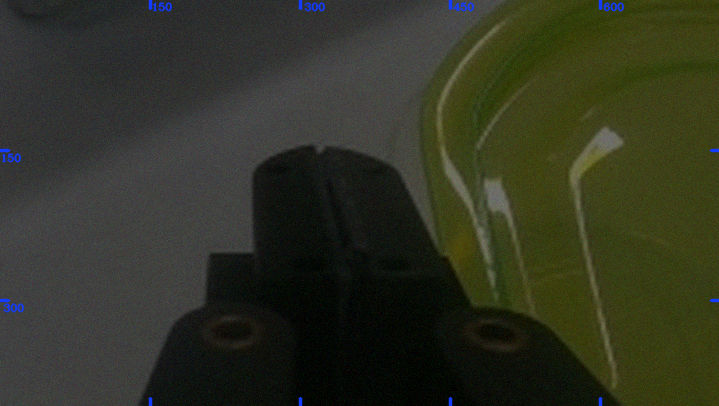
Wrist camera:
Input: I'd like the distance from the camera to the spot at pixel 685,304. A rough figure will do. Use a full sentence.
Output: The scene depth at the spot at pixel 685,304 is 16 centimeters.
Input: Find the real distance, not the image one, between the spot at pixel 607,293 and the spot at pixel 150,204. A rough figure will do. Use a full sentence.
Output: distance from the spot at pixel 607,293 to the spot at pixel 150,204 is roughly 9 centimeters
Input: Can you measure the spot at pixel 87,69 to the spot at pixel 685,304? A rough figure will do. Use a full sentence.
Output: The spot at pixel 685,304 lies at a distance from the spot at pixel 87,69 of about 14 centimeters.
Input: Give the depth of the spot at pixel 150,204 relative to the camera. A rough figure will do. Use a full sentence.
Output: Looking through the camera, the spot at pixel 150,204 is about 16 centimeters away.
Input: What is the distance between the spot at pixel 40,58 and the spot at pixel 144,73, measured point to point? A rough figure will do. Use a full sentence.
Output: A straight line from the spot at pixel 40,58 to the spot at pixel 144,73 would be 2 centimeters long.
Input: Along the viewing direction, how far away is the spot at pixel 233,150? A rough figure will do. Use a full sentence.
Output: The scene depth at the spot at pixel 233,150 is 17 centimeters.
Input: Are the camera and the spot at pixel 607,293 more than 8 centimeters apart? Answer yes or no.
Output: Yes.
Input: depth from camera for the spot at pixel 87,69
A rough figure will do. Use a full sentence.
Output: By my estimate, the spot at pixel 87,69 is 17 centimeters from the camera.
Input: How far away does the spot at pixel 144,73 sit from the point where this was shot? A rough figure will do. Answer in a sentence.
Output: The distance between the camera and the spot at pixel 144,73 comes out to 17 centimeters.
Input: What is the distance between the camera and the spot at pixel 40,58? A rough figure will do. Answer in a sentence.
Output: The distance between the camera and the spot at pixel 40,58 comes out to 17 centimeters.
